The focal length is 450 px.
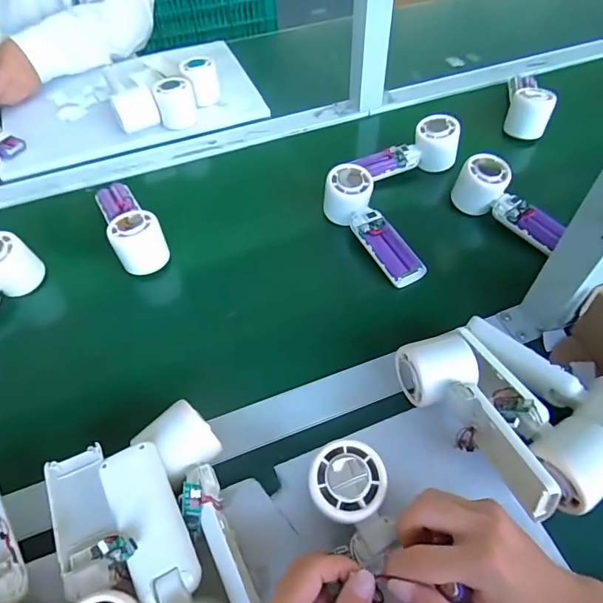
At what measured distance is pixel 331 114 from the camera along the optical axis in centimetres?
71.2

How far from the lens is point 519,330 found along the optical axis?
0.46m

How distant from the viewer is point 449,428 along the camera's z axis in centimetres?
38.0

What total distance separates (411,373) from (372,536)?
0.449 ft

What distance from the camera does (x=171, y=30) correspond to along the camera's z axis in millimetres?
1362

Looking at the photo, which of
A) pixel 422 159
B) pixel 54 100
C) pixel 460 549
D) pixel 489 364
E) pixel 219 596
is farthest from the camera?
pixel 54 100

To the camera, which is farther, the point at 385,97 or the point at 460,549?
the point at 385,97

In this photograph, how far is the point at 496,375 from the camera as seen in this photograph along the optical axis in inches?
15.30

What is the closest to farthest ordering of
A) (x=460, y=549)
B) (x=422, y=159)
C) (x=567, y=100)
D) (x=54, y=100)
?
(x=460, y=549), (x=422, y=159), (x=567, y=100), (x=54, y=100)

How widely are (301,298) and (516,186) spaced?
47.5 cm

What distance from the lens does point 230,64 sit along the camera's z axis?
0.81m

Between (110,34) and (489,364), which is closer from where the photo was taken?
(489,364)

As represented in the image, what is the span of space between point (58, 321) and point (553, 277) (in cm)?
56.2

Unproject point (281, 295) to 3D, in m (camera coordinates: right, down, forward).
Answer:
(-0.025, -0.007, 0.568)

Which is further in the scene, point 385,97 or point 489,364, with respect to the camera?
point 385,97

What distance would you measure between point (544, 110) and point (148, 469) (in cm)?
67.2

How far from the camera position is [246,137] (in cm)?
68.4

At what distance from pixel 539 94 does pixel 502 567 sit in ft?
2.06

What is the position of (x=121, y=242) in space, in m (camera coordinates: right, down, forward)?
(-0.200, -0.065, 0.496)

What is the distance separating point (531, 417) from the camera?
0.36 meters

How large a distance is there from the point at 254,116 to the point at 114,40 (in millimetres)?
345

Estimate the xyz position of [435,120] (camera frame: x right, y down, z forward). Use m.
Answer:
(0.182, -0.246, 0.604)

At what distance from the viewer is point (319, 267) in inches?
22.10
